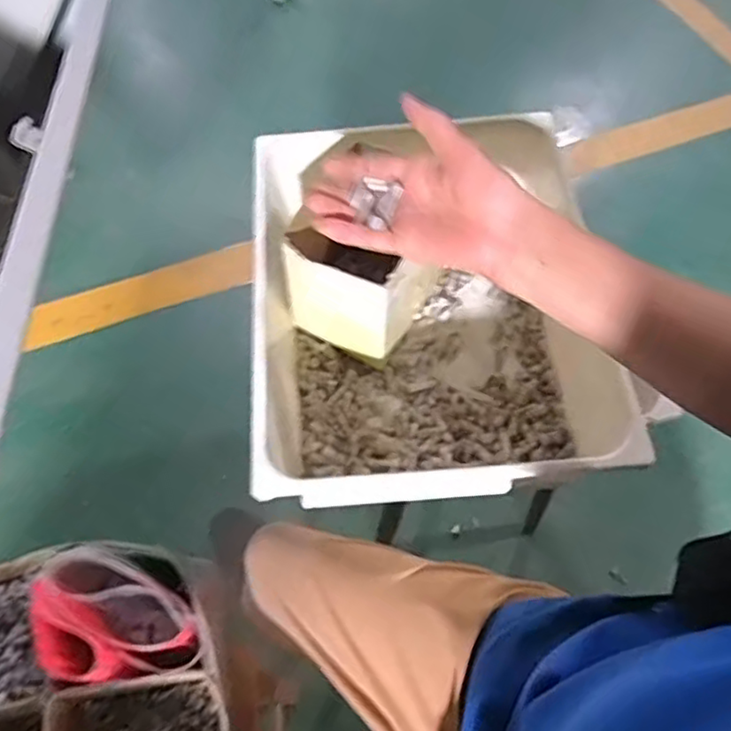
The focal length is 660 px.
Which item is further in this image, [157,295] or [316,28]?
[316,28]

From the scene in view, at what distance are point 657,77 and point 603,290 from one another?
1726 millimetres

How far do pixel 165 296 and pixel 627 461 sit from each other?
45.21 inches

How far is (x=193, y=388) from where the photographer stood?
135.3 cm

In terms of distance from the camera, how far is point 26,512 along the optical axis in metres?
1.142

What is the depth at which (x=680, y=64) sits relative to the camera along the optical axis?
5.855 feet

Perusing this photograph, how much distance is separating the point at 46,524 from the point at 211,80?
134.2 cm

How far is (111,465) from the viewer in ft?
4.095

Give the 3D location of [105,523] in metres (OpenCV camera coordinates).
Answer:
(-0.474, 0.288, 1.200)

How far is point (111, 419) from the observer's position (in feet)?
4.183

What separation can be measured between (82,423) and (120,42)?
114.5 cm

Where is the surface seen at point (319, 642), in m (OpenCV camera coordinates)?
(-0.041, 0.244, 0.580)

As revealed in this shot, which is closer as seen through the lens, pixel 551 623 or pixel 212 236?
pixel 551 623

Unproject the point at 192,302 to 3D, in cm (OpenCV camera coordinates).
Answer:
(-36.3, -13.3, 138.0)

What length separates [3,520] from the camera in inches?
43.95

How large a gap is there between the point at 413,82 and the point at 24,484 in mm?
1559

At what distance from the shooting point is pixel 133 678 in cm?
57.7

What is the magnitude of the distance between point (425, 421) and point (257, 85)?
1667mm

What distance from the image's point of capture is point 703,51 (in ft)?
5.795

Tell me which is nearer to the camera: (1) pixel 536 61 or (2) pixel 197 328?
(2) pixel 197 328

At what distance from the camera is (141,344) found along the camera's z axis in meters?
1.333

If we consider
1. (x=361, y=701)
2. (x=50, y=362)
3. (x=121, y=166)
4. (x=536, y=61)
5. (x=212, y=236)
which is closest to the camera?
(x=361, y=701)

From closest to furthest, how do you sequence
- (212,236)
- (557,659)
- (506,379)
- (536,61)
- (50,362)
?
(557,659), (506,379), (50,362), (212,236), (536,61)
